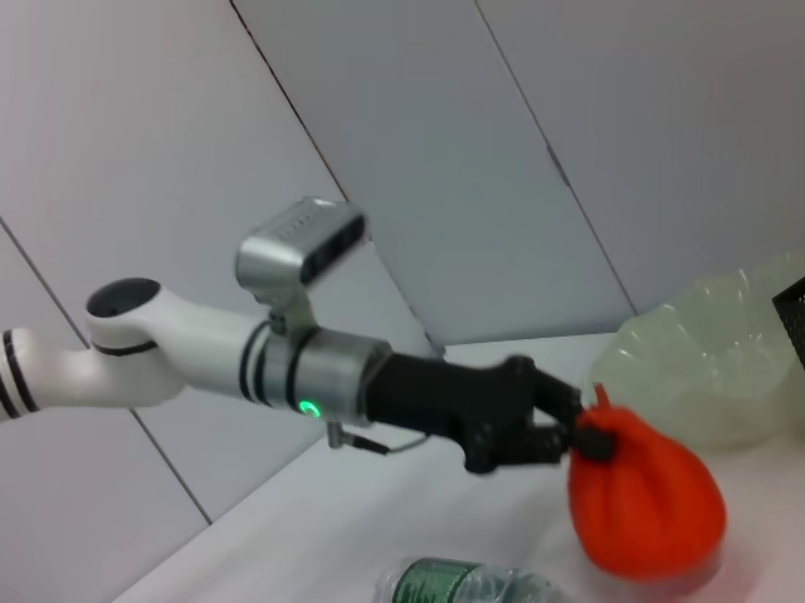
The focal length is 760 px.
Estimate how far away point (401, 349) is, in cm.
111.6
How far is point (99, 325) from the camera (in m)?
0.522
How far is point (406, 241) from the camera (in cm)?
104.0
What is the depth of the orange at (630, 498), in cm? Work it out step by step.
True span ~ 8.6 cm
Opposite edges: (571, 457), (710, 555)
Apparent span = sqrt((710 - 571)**2 + (555 - 457)**2) = 170 px
Depth = focal length * true span / apparent span = 760 * 8.6 / 170 = 38.4 cm
